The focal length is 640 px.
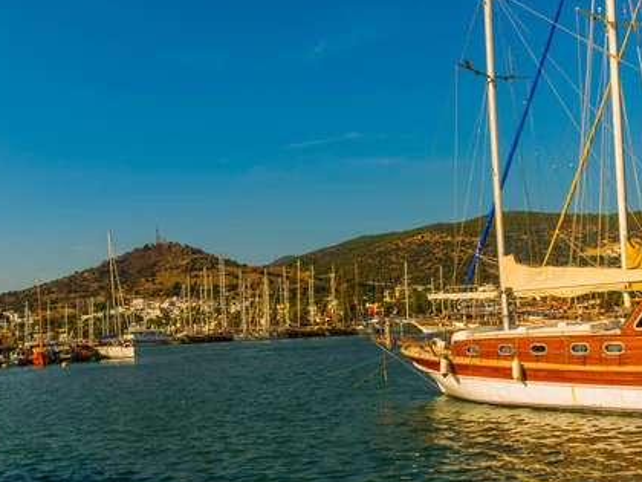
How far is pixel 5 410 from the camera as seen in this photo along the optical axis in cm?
3554

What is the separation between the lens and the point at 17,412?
34.2m

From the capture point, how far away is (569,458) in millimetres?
16907

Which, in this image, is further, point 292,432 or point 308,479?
point 292,432

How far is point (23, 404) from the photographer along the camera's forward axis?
38.3 metres

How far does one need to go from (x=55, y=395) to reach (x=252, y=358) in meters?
32.8

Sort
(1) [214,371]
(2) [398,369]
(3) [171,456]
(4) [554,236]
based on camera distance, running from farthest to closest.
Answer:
1. (1) [214,371]
2. (2) [398,369]
3. (4) [554,236]
4. (3) [171,456]

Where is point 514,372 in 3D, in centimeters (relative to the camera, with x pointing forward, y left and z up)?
(2465, -724, -496)

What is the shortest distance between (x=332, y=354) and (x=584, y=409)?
53300mm

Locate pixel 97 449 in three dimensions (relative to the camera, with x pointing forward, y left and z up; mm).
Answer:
(21515, 7746, -7198)

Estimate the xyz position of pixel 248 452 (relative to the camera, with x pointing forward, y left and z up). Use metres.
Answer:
(19.64, 2.26, -6.55)

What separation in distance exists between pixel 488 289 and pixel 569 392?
688 cm

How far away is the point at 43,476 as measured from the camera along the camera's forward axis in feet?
57.7

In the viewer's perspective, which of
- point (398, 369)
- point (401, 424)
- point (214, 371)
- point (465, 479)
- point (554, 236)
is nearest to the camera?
point (465, 479)

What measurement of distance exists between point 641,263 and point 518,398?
6682 millimetres

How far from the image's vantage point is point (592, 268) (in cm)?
2523

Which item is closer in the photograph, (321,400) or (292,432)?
(292,432)

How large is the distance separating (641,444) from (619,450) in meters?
1.02

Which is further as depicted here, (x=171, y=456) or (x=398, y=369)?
(x=398, y=369)

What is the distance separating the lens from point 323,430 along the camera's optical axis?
74.5 feet

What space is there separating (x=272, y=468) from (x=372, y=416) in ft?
28.9

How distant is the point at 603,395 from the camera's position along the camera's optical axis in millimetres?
22866

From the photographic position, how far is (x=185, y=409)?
102 ft
